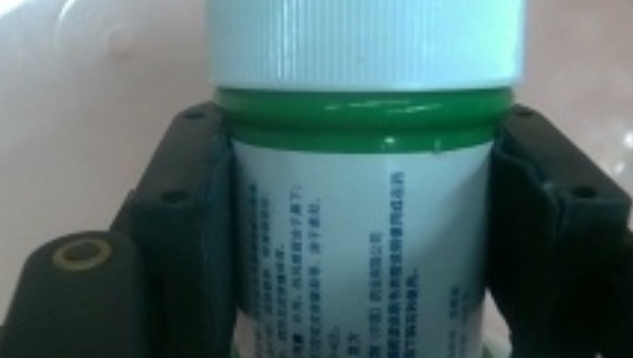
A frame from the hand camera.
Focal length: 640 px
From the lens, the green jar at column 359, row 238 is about 8.6 cm away.
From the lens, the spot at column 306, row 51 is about 8.2 cm away.
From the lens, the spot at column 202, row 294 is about 7.9 cm away.
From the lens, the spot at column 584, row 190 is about 7.9 cm away.
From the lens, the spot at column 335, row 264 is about 8.7 cm away.
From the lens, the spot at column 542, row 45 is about 13.9 cm away.
